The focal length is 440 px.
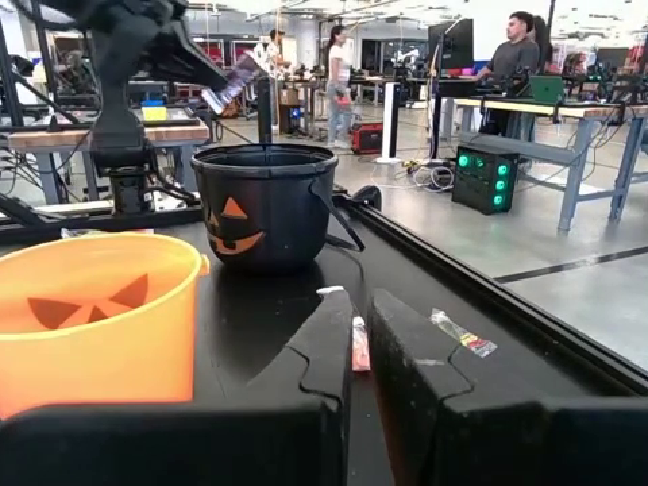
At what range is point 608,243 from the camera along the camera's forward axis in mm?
2817

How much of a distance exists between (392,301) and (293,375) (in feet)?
0.123

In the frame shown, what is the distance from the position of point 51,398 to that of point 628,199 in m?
4.415

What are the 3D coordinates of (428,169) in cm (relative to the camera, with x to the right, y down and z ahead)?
(98.4, -69.4, 416.0)

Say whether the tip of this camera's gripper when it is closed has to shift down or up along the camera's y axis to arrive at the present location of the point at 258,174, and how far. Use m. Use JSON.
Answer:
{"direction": "up", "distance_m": 0.089}

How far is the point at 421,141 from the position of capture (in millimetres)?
5163

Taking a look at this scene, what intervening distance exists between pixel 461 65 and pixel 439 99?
37.8 centimetres

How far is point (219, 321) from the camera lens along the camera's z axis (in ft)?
1.410

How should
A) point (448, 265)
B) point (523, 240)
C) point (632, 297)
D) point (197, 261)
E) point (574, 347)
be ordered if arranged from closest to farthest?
point (197, 261) < point (574, 347) < point (448, 265) < point (632, 297) < point (523, 240)

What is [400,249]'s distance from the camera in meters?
0.607

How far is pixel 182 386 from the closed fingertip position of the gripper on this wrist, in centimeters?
21.6

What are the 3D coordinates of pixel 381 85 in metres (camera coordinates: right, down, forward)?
(0.684, -1.882, 5.256)

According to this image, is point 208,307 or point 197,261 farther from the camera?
point 208,307

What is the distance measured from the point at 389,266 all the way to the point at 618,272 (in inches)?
96.86

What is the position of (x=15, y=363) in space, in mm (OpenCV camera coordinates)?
(-150, 59, 209)

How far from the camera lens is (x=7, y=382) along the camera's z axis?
0.216 m

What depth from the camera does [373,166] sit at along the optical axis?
464.6 centimetres

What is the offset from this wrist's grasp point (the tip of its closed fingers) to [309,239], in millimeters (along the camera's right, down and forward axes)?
(-25, -22, 406)

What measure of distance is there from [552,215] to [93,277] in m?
3.539

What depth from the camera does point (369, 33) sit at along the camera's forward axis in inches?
196.39

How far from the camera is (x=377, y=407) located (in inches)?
12.53

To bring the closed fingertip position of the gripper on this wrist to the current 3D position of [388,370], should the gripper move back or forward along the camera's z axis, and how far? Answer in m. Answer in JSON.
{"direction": "back", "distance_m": 0.019}

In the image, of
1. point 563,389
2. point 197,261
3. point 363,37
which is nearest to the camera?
point 197,261

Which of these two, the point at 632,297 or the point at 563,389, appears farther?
the point at 632,297

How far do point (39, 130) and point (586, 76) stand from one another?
269.1 cm

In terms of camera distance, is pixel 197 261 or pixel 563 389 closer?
pixel 197 261

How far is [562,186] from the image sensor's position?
11.353ft
